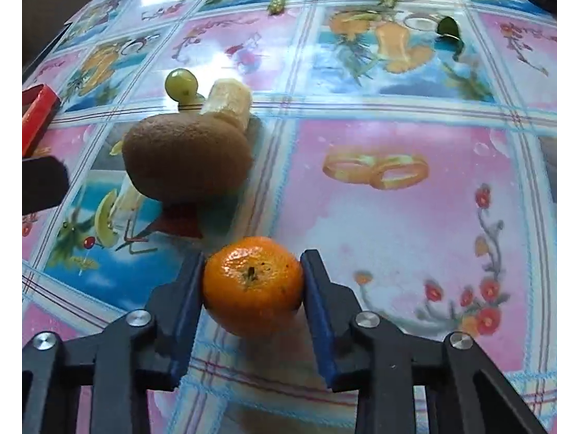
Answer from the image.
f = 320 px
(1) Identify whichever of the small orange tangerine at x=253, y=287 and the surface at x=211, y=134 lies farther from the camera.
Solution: the surface at x=211, y=134
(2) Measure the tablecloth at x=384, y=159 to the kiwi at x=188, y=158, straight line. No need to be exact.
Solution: about 10 centimeters
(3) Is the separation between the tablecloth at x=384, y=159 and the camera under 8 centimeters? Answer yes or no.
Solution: no
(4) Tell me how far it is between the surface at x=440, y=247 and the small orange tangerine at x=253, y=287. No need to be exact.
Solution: about 8 centimeters
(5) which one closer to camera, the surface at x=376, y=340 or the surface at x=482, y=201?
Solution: the surface at x=376, y=340
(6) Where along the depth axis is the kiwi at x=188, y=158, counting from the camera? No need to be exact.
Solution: about 13 centimeters
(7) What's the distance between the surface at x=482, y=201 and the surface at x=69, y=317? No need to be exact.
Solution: about 22 centimeters
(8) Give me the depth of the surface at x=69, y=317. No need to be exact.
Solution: about 14 centimeters
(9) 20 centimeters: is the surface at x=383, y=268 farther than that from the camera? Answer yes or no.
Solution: no
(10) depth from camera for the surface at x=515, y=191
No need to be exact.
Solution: about 13 centimeters
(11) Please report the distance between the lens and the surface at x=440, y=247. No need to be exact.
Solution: about 13 centimeters
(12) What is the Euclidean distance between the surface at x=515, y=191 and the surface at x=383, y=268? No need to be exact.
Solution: about 8 centimeters
